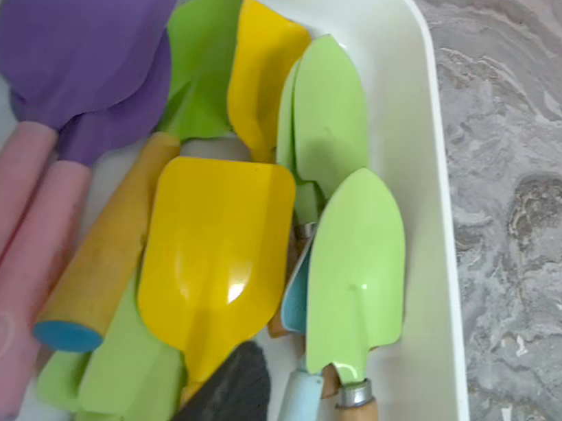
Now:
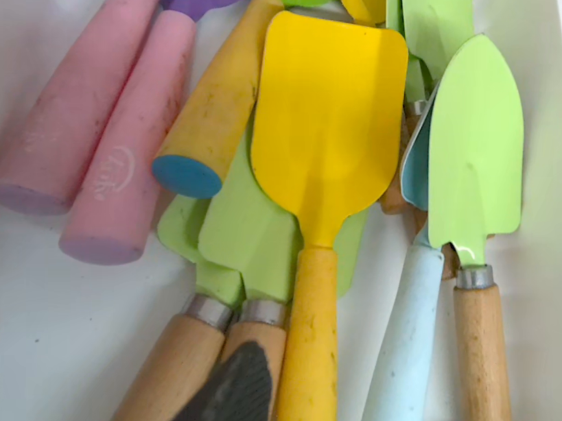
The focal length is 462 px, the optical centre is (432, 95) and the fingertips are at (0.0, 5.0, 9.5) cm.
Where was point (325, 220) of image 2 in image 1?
[210, 353]
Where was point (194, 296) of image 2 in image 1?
out of view
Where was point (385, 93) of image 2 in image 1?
[273, 224]
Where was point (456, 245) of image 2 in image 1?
[337, 365]
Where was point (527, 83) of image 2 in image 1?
[408, 203]
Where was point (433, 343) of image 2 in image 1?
out of view
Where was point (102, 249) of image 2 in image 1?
out of view
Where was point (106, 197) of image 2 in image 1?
out of view
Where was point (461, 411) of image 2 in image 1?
out of view
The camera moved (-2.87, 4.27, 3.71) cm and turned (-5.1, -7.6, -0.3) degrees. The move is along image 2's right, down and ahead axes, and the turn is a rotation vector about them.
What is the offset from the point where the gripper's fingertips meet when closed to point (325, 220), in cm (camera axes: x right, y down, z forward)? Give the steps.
Same point in image 1: (210, 353)
Lens distortion: small, but non-square pixels can throw off triangulation
Estimated depth ≈ 20.7 cm
Right of the camera ≈ -4.8 cm
Down from the camera ≈ 5.2 cm
Offset = (right, down, depth) - fingertips = (-4.8, 5.2, 20.7) - (0.0, 5.0, 9.5) = (-4.8, 0.2, 11.2) cm
Between the fingers? no
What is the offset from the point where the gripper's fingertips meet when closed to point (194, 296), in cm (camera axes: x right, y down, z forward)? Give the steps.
Same point in image 1: out of view, so can't triangulate
Estimated depth ≈ 17.9 cm
Right of the camera ≈ -9.2 cm
Down from the camera ≈ 7.3 cm
Offset = (right, down, depth) - fingertips = (-9.2, 7.3, 17.9) - (0.0, 5.0, 9.5) = (-9.2, 2.3, 8.4) cm
Between the fingers? no
